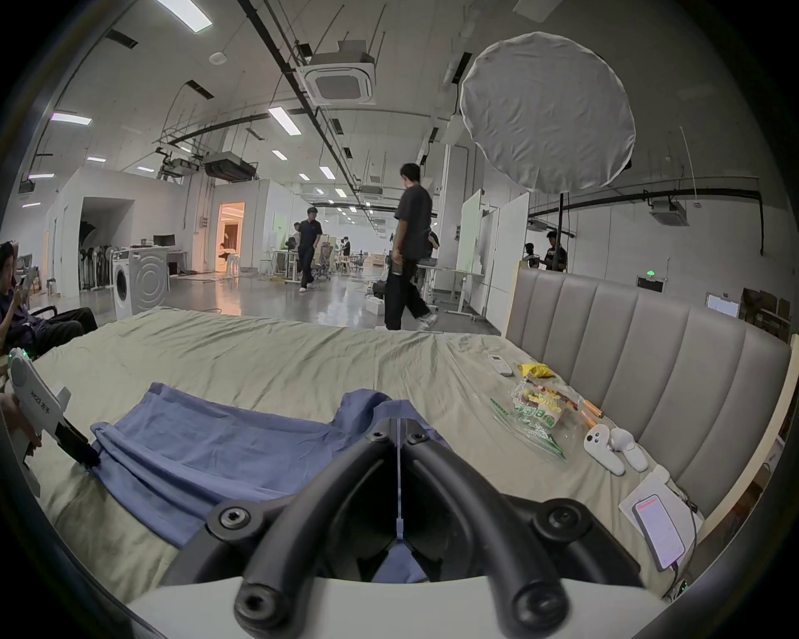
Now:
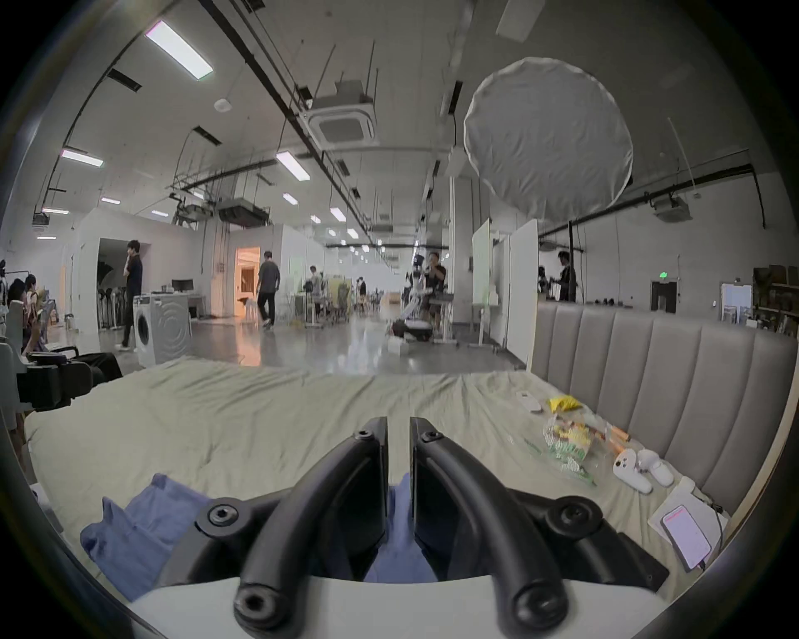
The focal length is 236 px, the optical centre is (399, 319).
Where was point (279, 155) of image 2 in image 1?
[271, 109]
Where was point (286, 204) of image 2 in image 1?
[275, 160]
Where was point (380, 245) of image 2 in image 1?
[368, 206]
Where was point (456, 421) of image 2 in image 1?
[421, 375]
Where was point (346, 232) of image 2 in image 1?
[335, 191]
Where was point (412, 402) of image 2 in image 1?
[378, 353]
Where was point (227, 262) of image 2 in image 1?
[211, 217]
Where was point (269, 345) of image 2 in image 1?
[248, 301]
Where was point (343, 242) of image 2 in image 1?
[331, 201]
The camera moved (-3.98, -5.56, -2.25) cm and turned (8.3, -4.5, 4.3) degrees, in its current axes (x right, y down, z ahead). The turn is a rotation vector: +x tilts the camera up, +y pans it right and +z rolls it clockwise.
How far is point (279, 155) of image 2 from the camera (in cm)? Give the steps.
In image 1: (271, 109)
Lens distortion: too large to triangulate
Depth ≈ 333.5 cm
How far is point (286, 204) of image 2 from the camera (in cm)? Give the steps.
In image 1: (275, 160)
Lens distortion: too large to triangulate
Depth ≈ 690.7 cm
